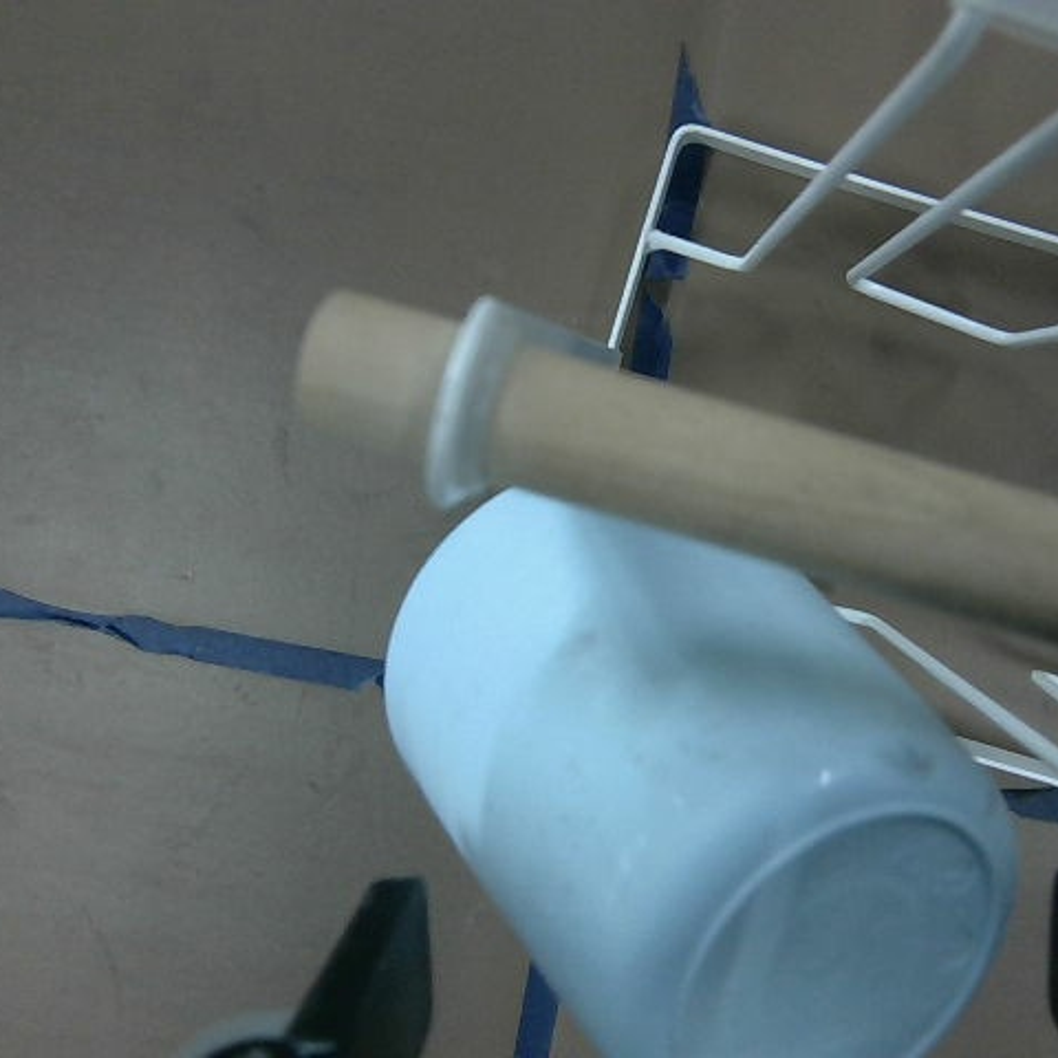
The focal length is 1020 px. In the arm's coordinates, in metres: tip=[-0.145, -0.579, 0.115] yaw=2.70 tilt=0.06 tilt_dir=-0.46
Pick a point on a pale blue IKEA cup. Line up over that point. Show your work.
Pale blue IKEA cup: pixel (677, 792)
Where the gripper would land: (729, 706)
Gap right in the picture ~ -0.006 m
Gap up in the picture ~ 0.032 m (as if seen from straight overhead; perspective puts the point's pixel below the landing spot)
Picture right, in the arm's axes = (cos(yaw), sin(yaw)) = (cos(2.70), sin(2.70)) = (-0.904, 0.427)
Picture up, in the arm's axes = (-sin(yaw), cos(yaw)) = (-0.427, -0.904)
Move = gap right * picture right + gap up * picture up = -0.006 * (-0.904, 0.427) + 0.032 * (-0.427, -0.904) = (-0.008, -0.031) m
Target = tip + move = (-0.145, -0.579) + (-0.008, -0.031) = (-0.153, -0.610) m
Length of the move = sqrt((-0.008)**2 + (-0.031)**2) = 0.032 m
Lined up to begin with (within 0.02 m)? 0.032 >= 0.02, so no
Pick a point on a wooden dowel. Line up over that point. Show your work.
Wooden dowel: pixel (940, 505)
Where the gripper would land: (729, 706)
Gap right in the picture ~ 0.019 m
Gap up in the picture ~ 0.068 m
Picture right, in the arm's axes = (cos(yaw), sin(yaw)) = (cos(2.70), sin(2.70)) = (-0.904, 0.427)
Picture up, in the arm's axes = (-sin(yaw), cos(yaw)) = (-0.427, -0.904)
Move = gap right * picture right + gap up * picture up = 0.019 * (-0.904, 0.427) + 0.068 * (-0.427, -0.904) = (-0.046, -0.053) m
Target = tip + move = (-0.145, -0.579) + (-0.046, -0.053) = (-0.191, -0.632) m
Length of the move = sqrt((-0.046)**2 + (-0.053)**2) = 0.070 m
Lined up to begin with (within 0.02 m)? 0.070 >= 0.02, so no
